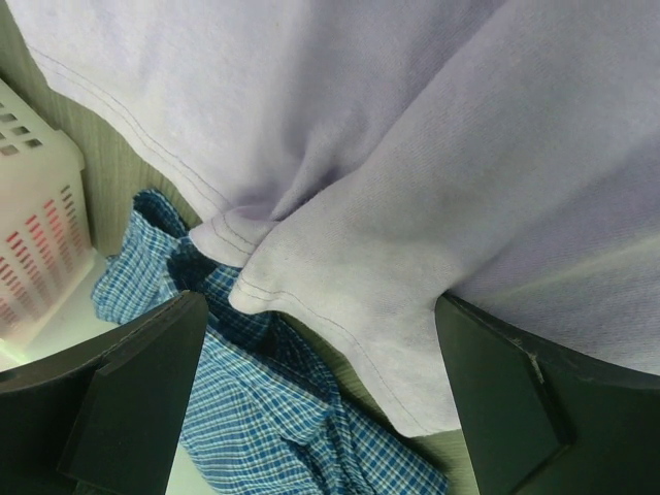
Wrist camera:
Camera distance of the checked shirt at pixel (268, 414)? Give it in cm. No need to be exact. 22 cm
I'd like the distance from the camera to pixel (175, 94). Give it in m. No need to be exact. 0.16 m
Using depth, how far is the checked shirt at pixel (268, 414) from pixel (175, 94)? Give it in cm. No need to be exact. 17 cm
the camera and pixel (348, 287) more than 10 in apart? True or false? False
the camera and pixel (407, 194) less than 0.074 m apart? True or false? False
